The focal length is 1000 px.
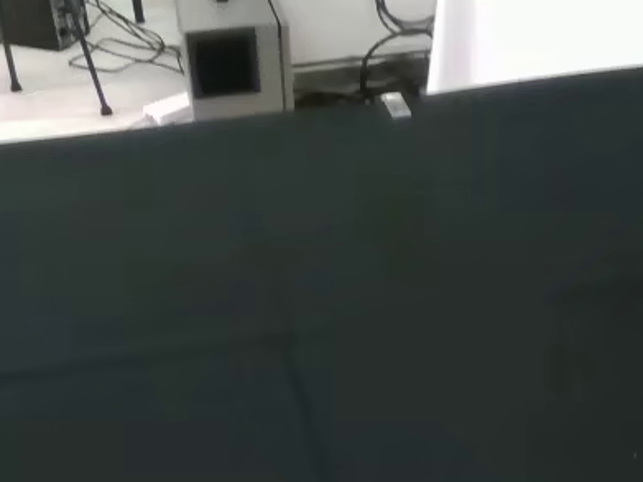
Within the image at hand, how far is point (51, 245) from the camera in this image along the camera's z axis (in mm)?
747

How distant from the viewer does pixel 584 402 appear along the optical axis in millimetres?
578

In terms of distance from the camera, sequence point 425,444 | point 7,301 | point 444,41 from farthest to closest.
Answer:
point 444,41 → point 7,301 → point 425,444

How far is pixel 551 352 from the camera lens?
61.8cm

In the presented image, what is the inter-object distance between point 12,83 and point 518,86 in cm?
232.2

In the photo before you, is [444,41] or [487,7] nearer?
[487,7]

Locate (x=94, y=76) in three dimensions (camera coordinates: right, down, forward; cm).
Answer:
(-63.5, -46.0, 286.5)

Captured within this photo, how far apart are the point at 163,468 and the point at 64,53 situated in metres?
2.86

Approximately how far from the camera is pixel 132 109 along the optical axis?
2.83 metres

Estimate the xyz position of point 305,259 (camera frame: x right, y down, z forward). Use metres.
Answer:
(-0.012, 0.013, 0.720)

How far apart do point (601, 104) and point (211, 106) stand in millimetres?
1435

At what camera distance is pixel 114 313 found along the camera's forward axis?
0.67 meters

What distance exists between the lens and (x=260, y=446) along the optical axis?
1.822ft

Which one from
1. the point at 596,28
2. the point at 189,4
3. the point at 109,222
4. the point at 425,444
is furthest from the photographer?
the point at 189,4

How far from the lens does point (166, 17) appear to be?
3429 millimetres

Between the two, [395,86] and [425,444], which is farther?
[395,86]

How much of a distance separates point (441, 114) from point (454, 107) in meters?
0.02

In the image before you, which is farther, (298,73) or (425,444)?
(298,73)

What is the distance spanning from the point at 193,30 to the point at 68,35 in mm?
1177

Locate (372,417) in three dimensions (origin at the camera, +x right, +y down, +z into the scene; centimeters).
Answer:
(2.9, 10.2, 57.3)

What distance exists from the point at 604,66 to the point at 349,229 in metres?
0.61

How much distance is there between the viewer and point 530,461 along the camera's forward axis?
539 mm

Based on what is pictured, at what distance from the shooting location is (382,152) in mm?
860
